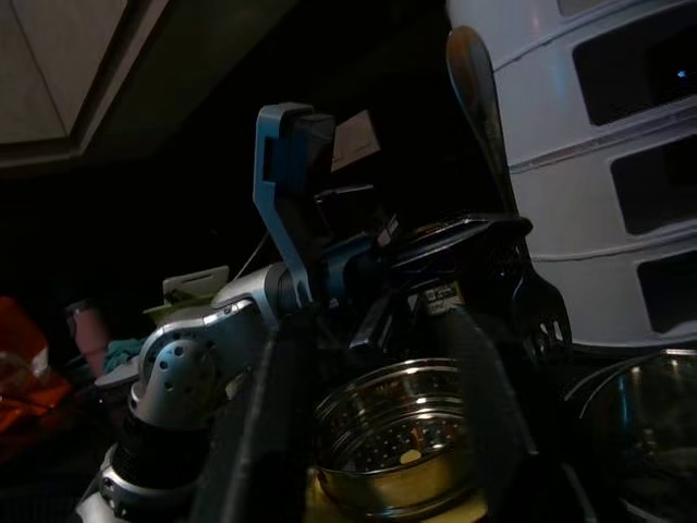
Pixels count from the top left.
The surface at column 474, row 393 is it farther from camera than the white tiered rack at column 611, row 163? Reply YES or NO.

NO.

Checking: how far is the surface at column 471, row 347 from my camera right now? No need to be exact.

9 centimetres.

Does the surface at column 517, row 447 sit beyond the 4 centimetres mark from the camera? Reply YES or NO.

YES.

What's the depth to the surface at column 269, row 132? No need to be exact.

21 centimetres.

